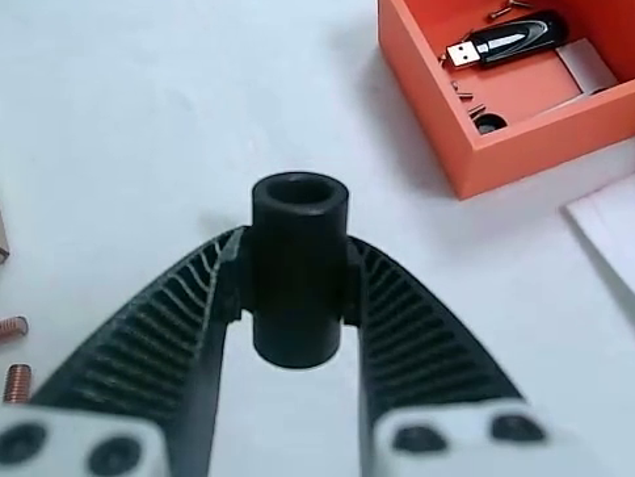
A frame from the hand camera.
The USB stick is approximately 2 centimetres in width.
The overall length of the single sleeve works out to 5 centimetres.
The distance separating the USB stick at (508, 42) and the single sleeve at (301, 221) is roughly 21 centimetres.
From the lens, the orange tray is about 24 centimetres away.
